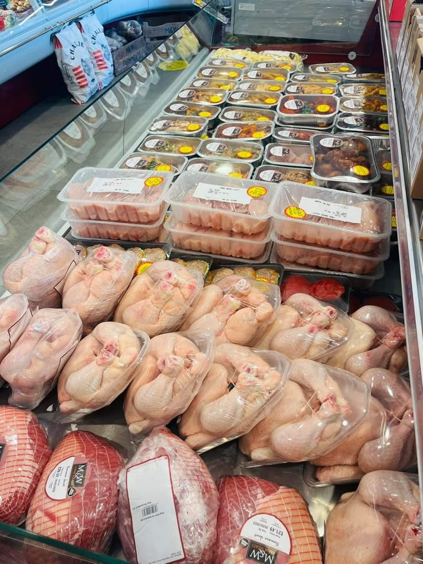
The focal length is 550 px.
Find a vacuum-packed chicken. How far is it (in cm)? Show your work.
Location: (233, 395)
Edge pixels: (187, 443), (275, 352)
Apparent span = √((275 − 187)² + (443 − 352)²) = 127 px
Physical span ≈ 20.0 cm
Distance from the camera = focal length × physical span ÷ apparent span = 550 × 20.0 ÷ 127 = 86.6 cm
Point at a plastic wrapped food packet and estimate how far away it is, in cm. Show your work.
Location: (308, 415)
Edge pixels: (247, 463), (358, 378)
Apparent span = √((358 − 247)² + (463 − 378)²) = 140 px
Physical span ≈ 21.5 cm
Distance from the camera = focal length × physical span ÷ apparent span = 550 × 21.5 ÷ 140 = 84.5 cm
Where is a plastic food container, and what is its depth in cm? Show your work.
Location: (331, 218)
Edge pixels: (270, 208), (389, 228)
Apparent span = √((389 − 270)² + (228 − 208)²) = 121 px
Physical span ≈ 25.2 cm
Distance from the camera = focal length × physical span ÷ apparent span = 550 × 25.2 ÷ 121 = 114.5 cm
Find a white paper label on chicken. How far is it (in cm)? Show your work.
Location: (331, 210)
Edge pixels: (299, 203), (361, 217)
Apparent span = √((361 − 299)² + (217 − 203)²) = 64 px
Physical span ≈ 13.1 cm
Distance from the camera = focal length × physical span ÷ apparent span = 550 × 13.1 ÷ 64 = 112.6 cm
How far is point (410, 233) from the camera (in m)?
0.805
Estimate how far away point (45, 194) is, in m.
1.300
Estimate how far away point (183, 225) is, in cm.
124.0
